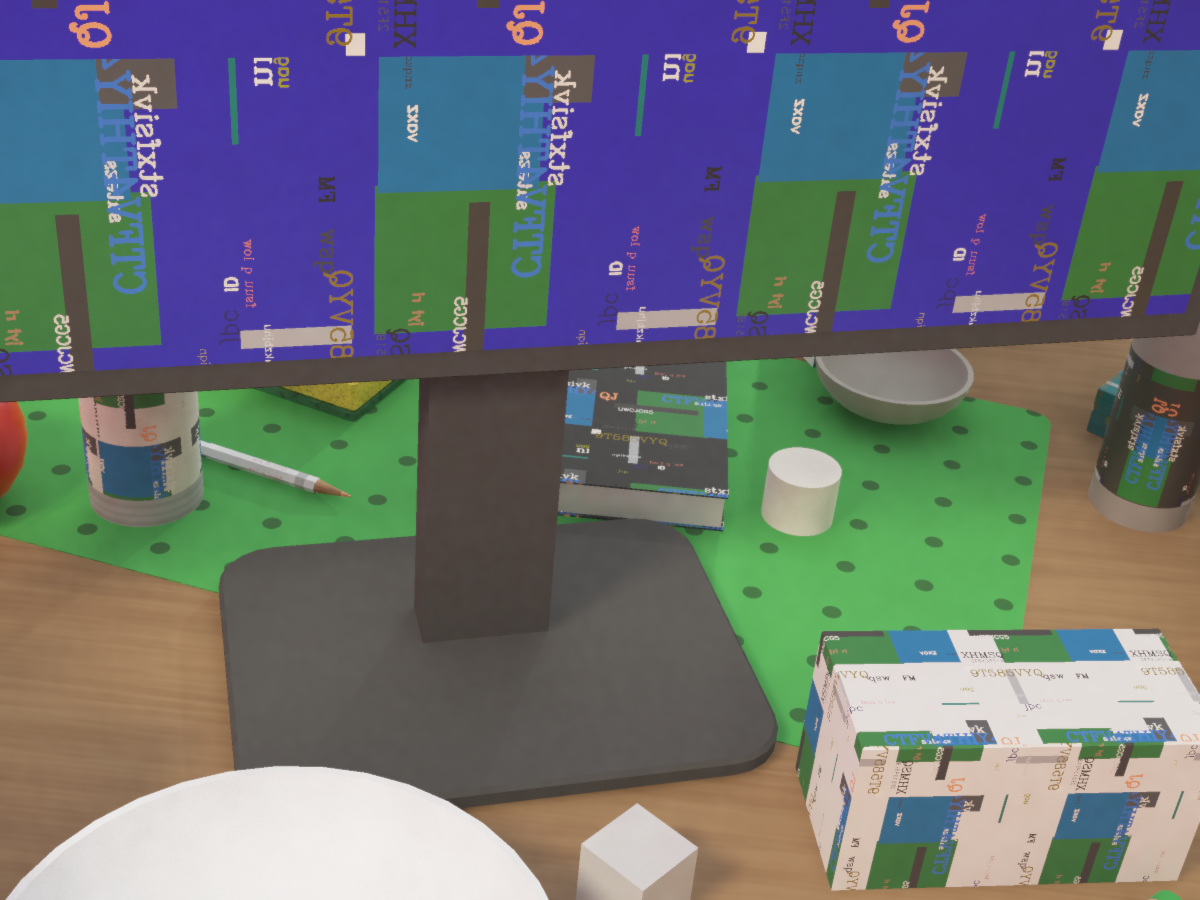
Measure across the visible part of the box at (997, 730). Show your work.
Real size ≈ 9.6 cm
Edges: (996, 630), (999, 885)
Size in the image = √((999 - 996)² + (885 - 630)²) = 255 px
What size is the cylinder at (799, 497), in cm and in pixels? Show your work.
Real size ≈ 4.4 cm
Edges: (793, 534), (808, 449)
Size in the image = √((808 - 793)² + (534 - 449)²) = 86 px
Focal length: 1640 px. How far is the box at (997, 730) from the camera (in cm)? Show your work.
Distance from the camera = focal length × real size / size in the image = 1640 × 9.6 / 255 = 61.7 cm
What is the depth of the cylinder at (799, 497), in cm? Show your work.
Distance from the camera = focal length × real size / size in the image = 1640 × 4.4 / 86 = 83.9 cm
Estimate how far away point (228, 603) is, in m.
0.713
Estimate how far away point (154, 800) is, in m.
0.555
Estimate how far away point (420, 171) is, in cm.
57.2
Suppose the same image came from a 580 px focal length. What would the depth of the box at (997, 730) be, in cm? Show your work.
Distance from the camera = focal length × real size / size in the image = 580 × 9.6 / 255 = 21.8 cm
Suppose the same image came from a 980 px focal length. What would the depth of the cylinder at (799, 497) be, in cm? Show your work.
Distance from the camera = focal length × real size / size in the image = 980 × 4.4 / 86 = 50.1 cm
